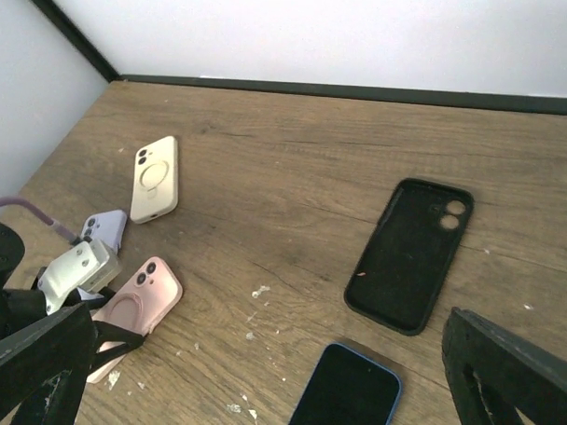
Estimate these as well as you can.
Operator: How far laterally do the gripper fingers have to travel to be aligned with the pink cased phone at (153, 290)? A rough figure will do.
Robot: Left by 14 cm.
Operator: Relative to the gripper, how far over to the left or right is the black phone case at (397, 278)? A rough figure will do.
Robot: Right by 12 cm.
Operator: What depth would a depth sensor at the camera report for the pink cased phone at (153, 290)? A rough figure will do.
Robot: 44 cm.
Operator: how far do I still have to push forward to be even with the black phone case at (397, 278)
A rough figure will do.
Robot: 21 cm.
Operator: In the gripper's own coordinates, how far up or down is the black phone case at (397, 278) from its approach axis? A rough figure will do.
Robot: Down by 14 cm.
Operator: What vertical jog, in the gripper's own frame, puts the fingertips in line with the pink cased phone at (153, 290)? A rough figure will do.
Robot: Down by 21 cm.
